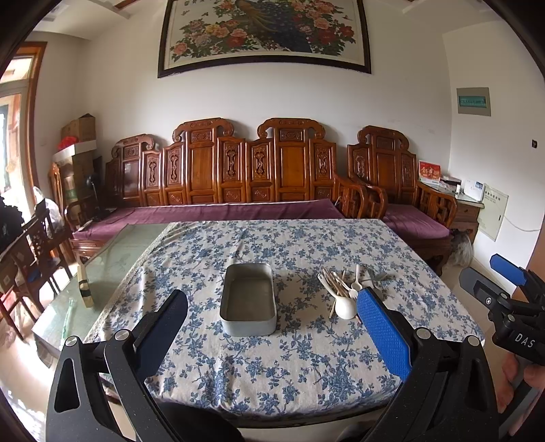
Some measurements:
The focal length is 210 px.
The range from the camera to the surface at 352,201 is 119 centimetres.
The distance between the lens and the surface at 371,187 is 113 centimetres.
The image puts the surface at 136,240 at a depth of 80 centimetres.
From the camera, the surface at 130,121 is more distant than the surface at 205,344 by 100 centimetres.
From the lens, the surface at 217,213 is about 136 centimetres away.
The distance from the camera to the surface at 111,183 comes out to 152 centimetres.
